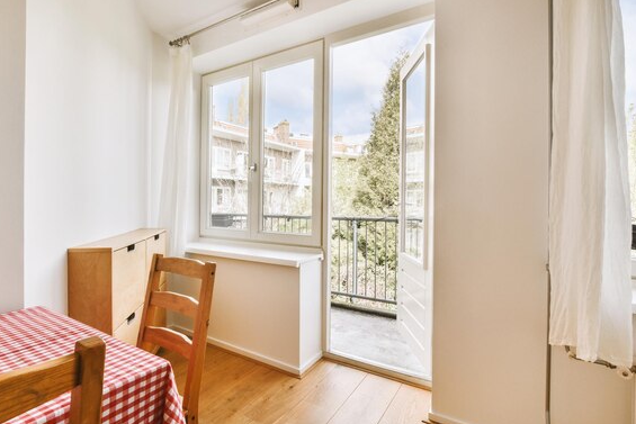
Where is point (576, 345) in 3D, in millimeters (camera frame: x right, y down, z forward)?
(1002, 518, 1165)

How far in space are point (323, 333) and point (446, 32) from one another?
2.11 metres

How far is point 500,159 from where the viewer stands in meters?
1.47

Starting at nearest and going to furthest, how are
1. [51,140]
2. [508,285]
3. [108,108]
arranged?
[508,285] < [51,140] < [108,108]

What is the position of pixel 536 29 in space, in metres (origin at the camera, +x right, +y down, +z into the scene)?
(1.01, -0.84, 1.39)

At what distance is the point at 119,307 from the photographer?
187 centimetres

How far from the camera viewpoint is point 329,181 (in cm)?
231

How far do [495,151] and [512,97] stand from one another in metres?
0.26

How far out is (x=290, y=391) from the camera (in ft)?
6.30

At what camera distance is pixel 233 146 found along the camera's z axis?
2861 mm

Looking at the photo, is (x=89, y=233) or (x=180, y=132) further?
(x=180, y=132)

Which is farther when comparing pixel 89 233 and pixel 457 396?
pixel 89 233

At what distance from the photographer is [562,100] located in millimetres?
1215

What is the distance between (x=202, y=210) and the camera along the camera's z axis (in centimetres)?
307

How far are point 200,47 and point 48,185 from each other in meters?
1.64

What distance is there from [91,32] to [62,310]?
1.75 m

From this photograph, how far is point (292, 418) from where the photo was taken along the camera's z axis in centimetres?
168

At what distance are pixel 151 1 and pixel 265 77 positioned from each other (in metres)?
1.00

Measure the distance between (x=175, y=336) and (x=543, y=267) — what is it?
1.64 meters

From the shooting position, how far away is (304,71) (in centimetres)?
246

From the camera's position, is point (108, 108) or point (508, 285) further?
point (108, 108)

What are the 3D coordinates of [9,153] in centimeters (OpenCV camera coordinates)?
(-145, -28, 149)

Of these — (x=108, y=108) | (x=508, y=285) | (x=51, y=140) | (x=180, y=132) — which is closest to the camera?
(x=508, y=285)
